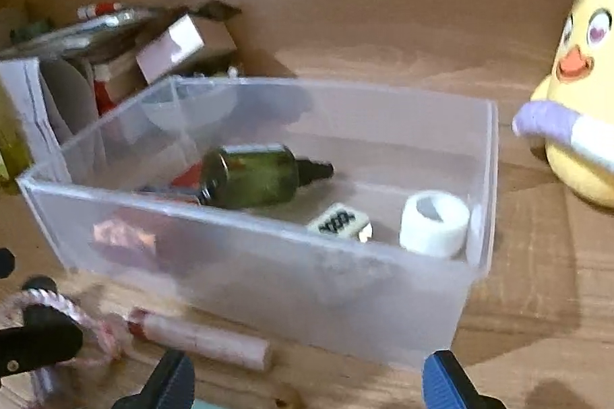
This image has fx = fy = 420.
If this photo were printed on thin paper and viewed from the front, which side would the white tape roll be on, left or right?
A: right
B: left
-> A: right
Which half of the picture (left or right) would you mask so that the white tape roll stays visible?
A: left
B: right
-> A: left
